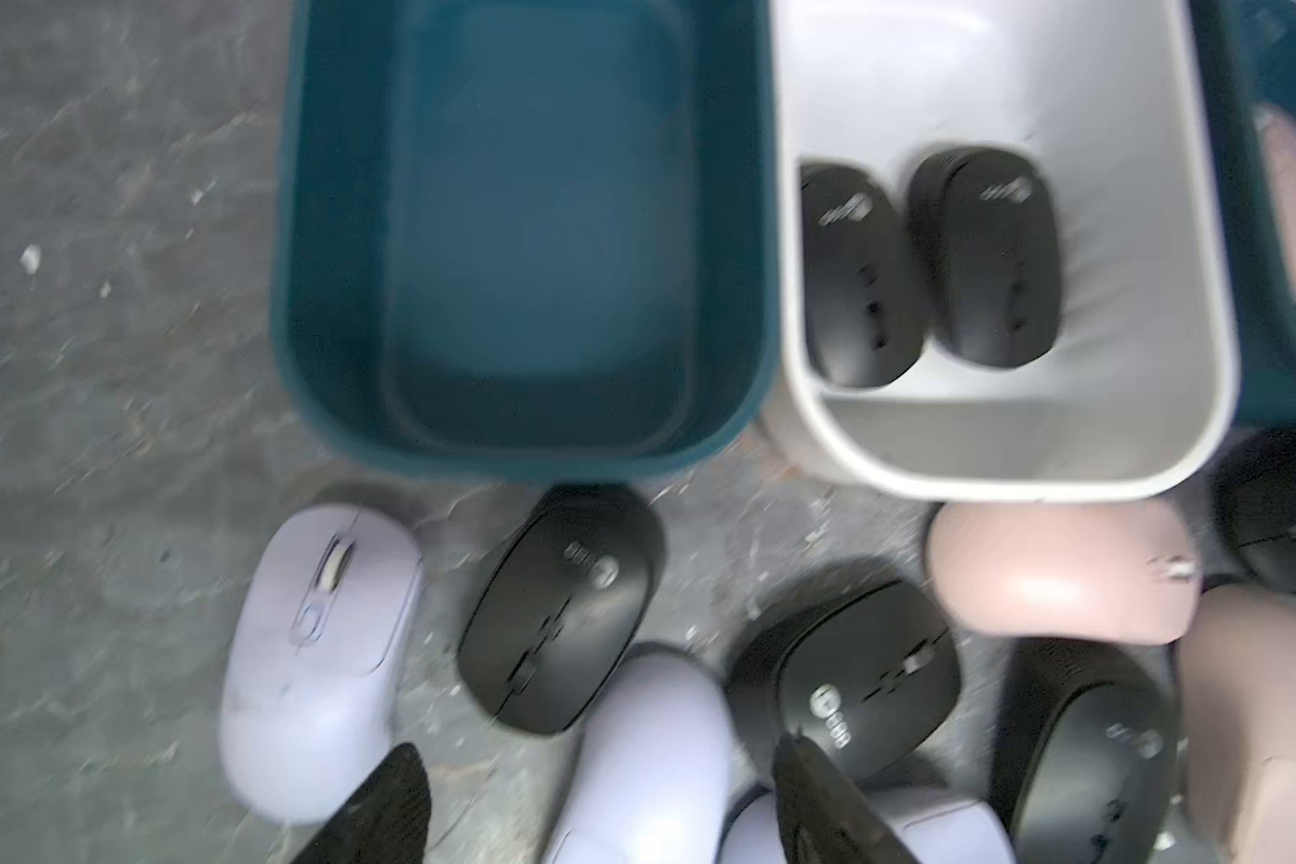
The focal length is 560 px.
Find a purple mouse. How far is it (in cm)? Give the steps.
Location: (628, 854)
Opposite edges: (565, 798), (718, 847)
Apparent size = √((718 − 565)² + (847 − 798)²) = 161 px
Actual size ≈ 5.7 cm
Depth = focal length × actual size ÷ apparent size = 560 × 5.7 ÷ 161 = 19.8 cm
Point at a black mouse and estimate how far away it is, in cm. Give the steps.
Location: (557, 610)
Opposite edges: (493, 567), (630, 642)
Apparent size = √((630 − 493)² + (642 − 567)²) = 156 px
Actual size ≈ 5.8 cm
Depth = focal length × actual size ÷ apparent size = 560 × 5.8 ÷ 156 = 20.8 cm
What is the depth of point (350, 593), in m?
0.198
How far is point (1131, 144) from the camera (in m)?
0.227
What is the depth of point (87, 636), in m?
0.219
